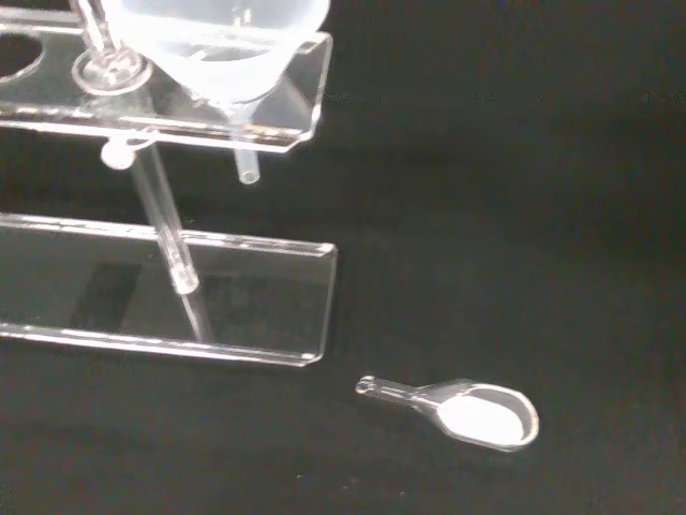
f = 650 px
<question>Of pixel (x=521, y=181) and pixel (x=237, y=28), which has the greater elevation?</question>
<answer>Pixel (x=237, y=28) is higher.</answer>
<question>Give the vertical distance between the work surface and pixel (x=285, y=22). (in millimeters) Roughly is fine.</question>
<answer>Its height is 205 mm.</answer>
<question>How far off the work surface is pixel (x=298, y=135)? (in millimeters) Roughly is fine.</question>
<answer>It's 184 mm up.</answer>
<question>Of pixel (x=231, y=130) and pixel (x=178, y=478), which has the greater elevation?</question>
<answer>It's pixel (x=231, y=130).</answer>
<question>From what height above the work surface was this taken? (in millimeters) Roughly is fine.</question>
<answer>The camera is at 373 mm.</answer>
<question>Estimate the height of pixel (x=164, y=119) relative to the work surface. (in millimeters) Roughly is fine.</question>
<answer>It's 181 mm up.</answer>
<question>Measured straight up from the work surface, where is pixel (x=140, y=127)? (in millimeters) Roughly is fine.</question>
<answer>It's 180 mm up.</answer>
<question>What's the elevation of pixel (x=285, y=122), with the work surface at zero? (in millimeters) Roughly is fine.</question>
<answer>It's 185 mm up.</answer>
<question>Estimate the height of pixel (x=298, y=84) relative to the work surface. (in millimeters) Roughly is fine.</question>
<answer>Its height is 187 mm.</answer>
